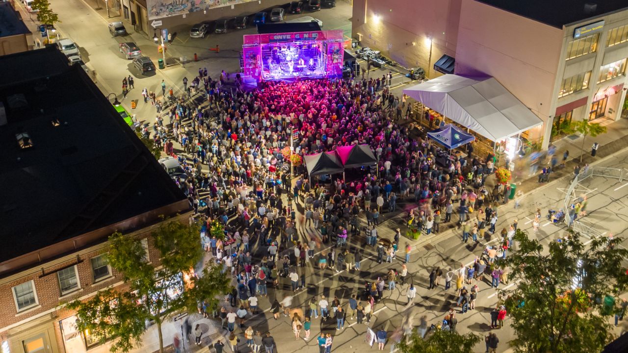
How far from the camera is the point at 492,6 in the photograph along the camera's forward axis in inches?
1757

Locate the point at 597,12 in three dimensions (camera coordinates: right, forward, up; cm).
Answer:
(2066, 4306, 1195)

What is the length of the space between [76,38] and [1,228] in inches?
1781

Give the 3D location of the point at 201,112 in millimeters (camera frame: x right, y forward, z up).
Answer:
(-9166, 48156, 5252)

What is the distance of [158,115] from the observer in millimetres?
48094

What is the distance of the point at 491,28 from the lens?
149ft

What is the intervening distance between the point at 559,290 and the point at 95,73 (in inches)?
1916

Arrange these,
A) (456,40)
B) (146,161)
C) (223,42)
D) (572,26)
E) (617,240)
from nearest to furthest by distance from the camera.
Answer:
(617,240) < (146,161) < (572,26) < (456,40) < (223,42)

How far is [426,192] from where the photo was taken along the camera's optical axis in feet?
120

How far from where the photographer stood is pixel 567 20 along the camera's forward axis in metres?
41.6

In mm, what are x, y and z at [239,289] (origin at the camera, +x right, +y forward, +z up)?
(-3767, 29781, -5693)

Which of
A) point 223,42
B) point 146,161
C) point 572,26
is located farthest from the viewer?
point 223,42

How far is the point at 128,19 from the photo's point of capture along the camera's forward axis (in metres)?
70.9

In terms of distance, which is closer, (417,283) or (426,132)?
(417,283)

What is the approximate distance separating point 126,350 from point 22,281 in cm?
536

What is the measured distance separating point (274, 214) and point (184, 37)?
37402mm

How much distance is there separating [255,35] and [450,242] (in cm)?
2679

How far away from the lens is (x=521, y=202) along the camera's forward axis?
125 feet

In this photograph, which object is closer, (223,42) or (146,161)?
(146,161)

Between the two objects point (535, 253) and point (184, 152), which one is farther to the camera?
point (184, 152)

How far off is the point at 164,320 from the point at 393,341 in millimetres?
10857

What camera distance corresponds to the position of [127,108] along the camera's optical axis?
50.4 m

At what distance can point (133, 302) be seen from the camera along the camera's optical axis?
79.7 ft
